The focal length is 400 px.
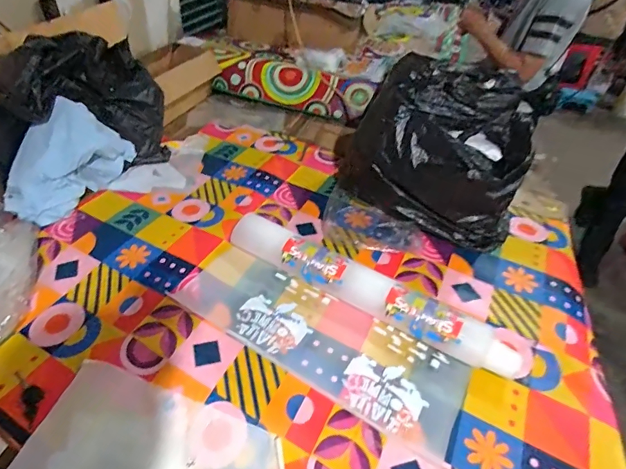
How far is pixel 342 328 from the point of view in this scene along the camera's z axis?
894 millimetres

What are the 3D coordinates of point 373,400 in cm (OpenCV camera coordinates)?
(11.0, 31.2, 78.3)

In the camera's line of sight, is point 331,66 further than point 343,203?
Yes

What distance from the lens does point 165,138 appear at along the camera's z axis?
53.67 inches

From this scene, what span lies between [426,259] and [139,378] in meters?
0.735

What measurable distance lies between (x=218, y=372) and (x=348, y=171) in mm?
716

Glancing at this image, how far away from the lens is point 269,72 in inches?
63.94

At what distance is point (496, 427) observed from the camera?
0.798m

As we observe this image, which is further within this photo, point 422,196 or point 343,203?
point 343,203

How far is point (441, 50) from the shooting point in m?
2.015

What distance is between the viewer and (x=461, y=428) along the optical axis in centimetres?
78.5

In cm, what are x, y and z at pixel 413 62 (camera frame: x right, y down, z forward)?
(32.8, -57.6, 139.3)

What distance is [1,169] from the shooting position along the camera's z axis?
0.959 metres

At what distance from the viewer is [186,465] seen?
2.172 feet

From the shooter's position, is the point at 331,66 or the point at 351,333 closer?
the point at 351,333

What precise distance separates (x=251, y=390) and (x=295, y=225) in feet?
1.688

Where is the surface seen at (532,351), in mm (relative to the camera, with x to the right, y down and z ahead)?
(459, 246, 923)

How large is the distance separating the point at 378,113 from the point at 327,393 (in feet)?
2.505

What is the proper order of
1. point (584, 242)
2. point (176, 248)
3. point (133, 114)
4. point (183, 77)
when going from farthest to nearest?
point (584, 242)
point (183, 77)
point (133, 114)
point (176, 248)

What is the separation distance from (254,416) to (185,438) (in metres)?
0.126

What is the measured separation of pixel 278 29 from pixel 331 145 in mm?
744

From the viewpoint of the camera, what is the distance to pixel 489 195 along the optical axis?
3.398 feet

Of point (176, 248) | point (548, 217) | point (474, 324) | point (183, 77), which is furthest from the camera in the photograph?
point (183, 77)
